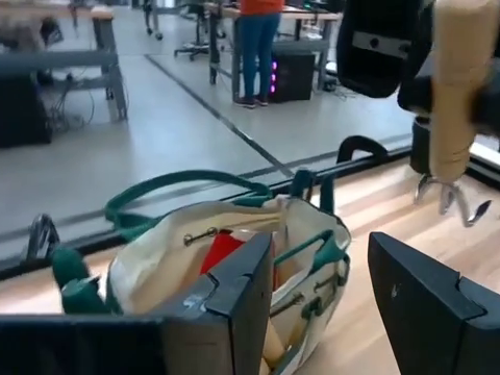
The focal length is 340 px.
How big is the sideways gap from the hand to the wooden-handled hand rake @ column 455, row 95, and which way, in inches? right: 1.8 inches
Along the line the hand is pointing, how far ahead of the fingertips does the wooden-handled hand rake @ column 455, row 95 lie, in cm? 1.8 centimeters
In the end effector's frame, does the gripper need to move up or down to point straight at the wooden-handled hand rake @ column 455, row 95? up
